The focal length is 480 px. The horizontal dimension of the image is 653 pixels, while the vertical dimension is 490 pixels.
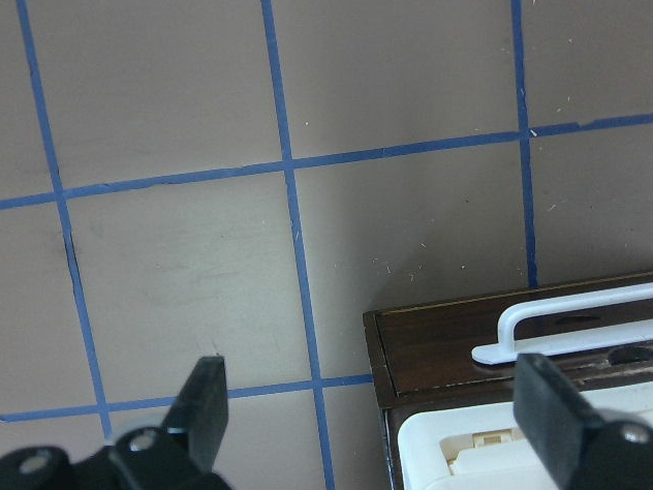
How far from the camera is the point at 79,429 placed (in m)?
0.537

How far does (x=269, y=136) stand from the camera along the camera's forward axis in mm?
485

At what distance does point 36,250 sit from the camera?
51.0cm

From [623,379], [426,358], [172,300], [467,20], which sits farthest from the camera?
[172,300]

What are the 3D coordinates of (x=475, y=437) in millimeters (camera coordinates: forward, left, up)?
(270, -84, -108)

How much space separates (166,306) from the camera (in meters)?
0.514

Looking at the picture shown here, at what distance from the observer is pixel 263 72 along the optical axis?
1.563 ft

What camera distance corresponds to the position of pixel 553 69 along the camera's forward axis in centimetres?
46.7

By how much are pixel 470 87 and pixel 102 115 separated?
0.367 meters

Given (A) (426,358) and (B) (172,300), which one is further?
(B) (172,300)

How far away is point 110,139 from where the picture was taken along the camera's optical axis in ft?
1.611

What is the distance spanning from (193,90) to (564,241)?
405 millimetres

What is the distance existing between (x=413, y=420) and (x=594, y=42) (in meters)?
0.404

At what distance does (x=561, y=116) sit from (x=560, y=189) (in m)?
0.072

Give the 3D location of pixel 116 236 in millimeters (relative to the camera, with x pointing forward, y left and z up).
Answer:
(505, 218, 9)

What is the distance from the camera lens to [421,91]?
473mm

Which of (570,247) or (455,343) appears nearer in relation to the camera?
(455,343)

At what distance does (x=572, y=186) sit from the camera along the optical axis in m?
0.482

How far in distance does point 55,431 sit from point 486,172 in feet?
1.777

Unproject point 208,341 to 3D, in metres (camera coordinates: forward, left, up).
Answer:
(0.518, 0.126, -0.103)

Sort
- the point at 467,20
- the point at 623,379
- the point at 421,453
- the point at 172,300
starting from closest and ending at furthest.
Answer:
1. the point at 421,453
2. the point at 623,379
3. the point at 467,20
4. the point at 172,300

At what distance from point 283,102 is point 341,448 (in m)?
0.372

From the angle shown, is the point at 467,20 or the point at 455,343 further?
the point at 467,20
